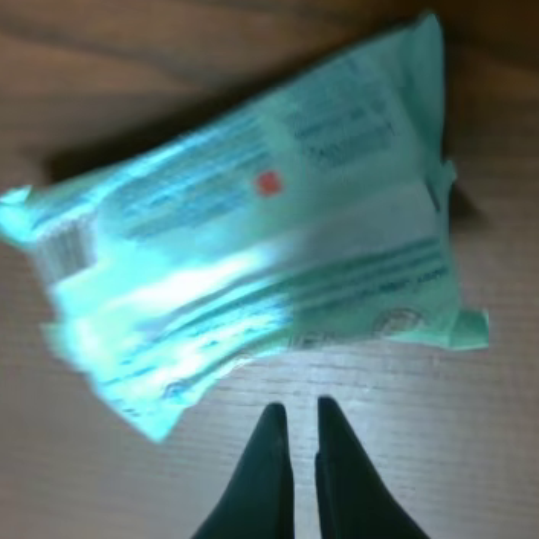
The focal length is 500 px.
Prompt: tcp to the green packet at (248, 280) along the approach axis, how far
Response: 31 mm

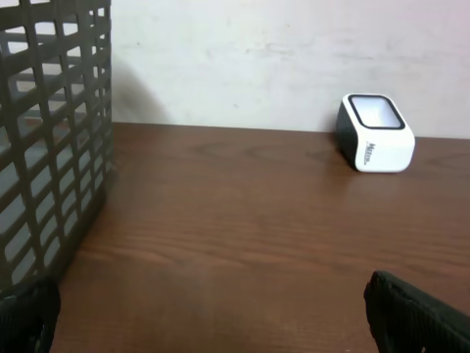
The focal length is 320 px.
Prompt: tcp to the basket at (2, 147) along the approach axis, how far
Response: 97 mm

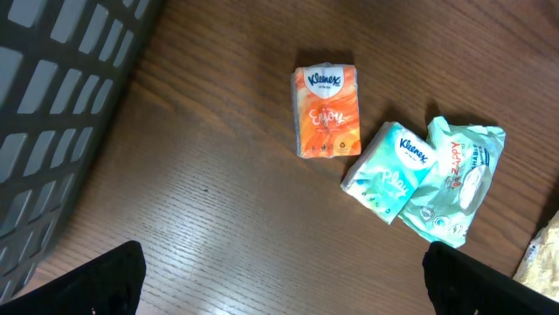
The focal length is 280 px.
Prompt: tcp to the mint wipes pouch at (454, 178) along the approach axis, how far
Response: 140 mm

